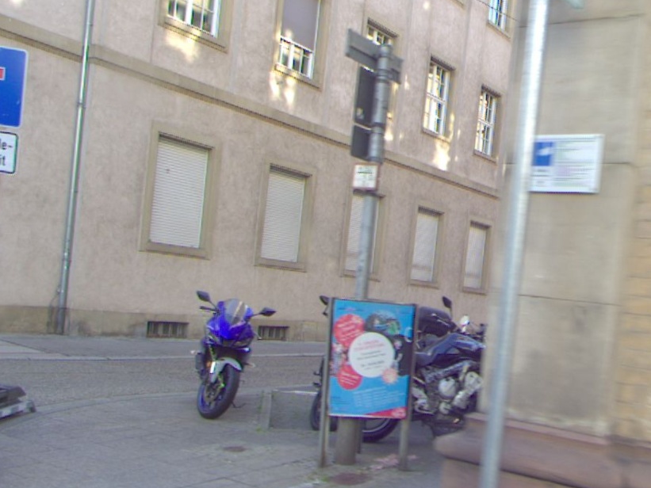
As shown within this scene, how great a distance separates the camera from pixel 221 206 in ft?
56.8

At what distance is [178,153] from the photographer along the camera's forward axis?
16.7 meters

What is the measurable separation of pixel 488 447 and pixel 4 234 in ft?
33.3

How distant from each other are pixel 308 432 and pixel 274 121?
11.3 metres

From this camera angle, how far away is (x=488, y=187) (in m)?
25.7

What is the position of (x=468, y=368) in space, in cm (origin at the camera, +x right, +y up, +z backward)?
(127, -107, -685)

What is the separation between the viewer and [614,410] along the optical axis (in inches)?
107

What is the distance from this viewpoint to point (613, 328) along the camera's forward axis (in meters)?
2.70

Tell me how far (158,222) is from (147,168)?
1.06 metres

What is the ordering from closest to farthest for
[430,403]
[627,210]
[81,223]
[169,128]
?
[627,210] < [430,403] < [81,223] < [169,128]

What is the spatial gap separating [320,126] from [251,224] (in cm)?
322

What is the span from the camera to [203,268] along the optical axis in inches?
671

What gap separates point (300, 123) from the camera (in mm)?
18797

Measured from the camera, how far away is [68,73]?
15102 millimetres

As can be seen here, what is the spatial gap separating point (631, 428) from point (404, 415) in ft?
11.1

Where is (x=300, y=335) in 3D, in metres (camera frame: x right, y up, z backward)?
(-0.56, -2.13, -19.21)

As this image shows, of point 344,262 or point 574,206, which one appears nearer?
point 574,206

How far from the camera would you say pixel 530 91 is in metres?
2.61

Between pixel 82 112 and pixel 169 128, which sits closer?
pixel 82 112

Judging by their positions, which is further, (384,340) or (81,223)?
(81,223)

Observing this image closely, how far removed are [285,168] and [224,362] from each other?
1101 cm

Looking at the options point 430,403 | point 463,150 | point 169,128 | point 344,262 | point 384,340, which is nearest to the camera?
point 384,340

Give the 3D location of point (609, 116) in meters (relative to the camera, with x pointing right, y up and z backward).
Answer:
(1.04, 0.46, -2.80)
